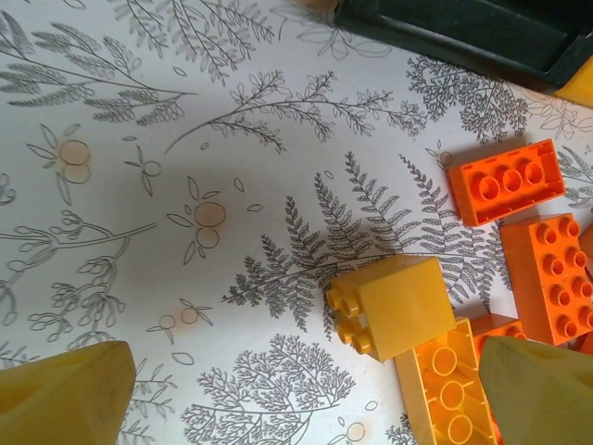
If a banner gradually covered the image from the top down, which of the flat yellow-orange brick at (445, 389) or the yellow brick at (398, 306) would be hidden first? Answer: the yellow brick
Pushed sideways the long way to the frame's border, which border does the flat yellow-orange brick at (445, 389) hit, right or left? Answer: left
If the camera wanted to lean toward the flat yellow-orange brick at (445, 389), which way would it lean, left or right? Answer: right
